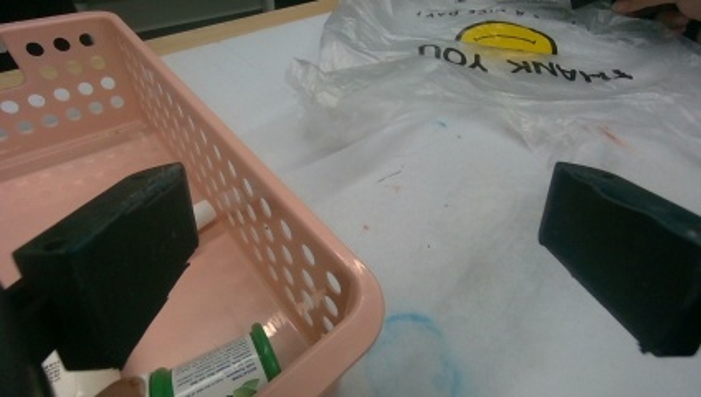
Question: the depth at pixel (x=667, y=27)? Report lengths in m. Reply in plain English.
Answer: Seen from the camera, pixel (x=667, y=27) lies at a depth of 0.442 m.

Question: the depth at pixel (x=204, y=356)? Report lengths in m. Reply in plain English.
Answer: Seen from the camera, pixel (x=204, y=356) lies at a depth of 0.141 m.

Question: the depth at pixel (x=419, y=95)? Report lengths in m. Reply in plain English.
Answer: Seen from the camera, pixel (x=419, y=95) lies at a depth of 0.345 m.

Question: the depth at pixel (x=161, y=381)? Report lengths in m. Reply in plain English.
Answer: Seen from the camera, pixel (x=161, y=381) lies at a depth of 0.130 m.

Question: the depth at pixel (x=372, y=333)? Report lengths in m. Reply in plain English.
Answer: Seen from the camera, pixel (x=372, y=333) lies at a depth of 0.101 m.

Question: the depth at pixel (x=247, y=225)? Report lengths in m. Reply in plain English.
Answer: Seen from the camera, pixel (x=247, y=225) lies at a depth of 0.182 m.

